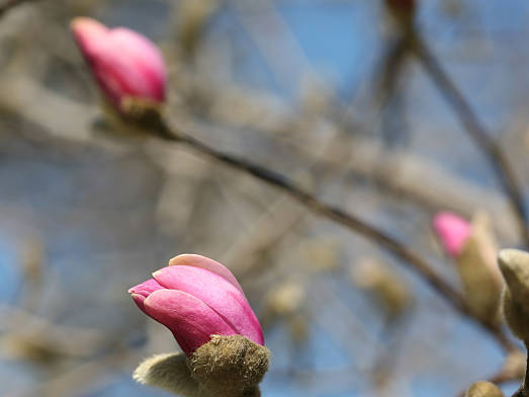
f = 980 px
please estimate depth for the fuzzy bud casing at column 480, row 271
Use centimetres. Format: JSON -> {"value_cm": 33.6}
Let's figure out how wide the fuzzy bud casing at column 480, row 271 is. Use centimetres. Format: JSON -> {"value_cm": 1.4}
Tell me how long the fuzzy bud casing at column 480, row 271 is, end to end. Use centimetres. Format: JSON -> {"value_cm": 3.8}
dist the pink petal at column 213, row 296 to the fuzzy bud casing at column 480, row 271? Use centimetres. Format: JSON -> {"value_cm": 12.2}
